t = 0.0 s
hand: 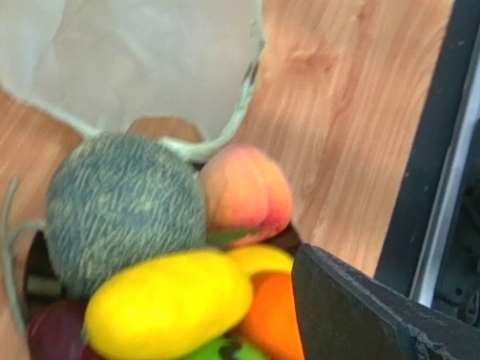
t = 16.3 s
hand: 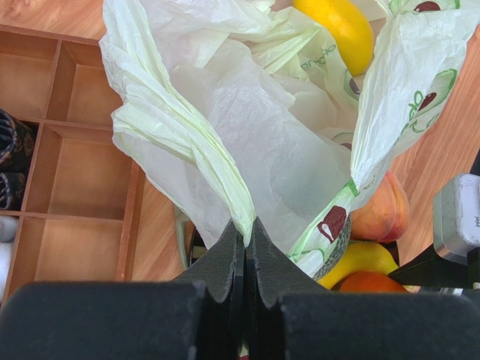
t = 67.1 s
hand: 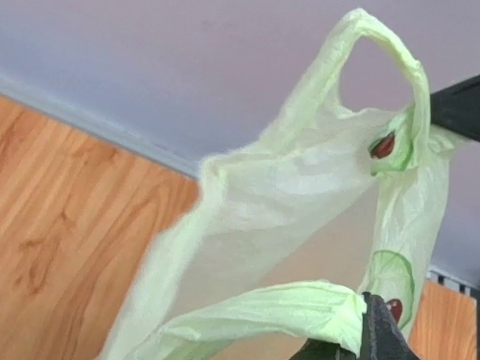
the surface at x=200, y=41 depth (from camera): 644 millimetres
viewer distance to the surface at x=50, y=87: 730 millimetres
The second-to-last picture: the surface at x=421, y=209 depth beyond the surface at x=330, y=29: 97 millimetres
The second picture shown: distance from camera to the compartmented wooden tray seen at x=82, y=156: 341 millimetres
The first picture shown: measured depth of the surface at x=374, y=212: 567 millimetres
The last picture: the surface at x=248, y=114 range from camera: 686 millimetres
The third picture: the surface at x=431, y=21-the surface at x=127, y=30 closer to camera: the surface at x=431, y=21
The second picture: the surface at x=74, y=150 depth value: 341 millimetres
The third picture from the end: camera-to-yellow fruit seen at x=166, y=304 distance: 340 millimetres
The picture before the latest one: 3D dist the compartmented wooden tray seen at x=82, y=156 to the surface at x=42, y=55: 113 millimetres
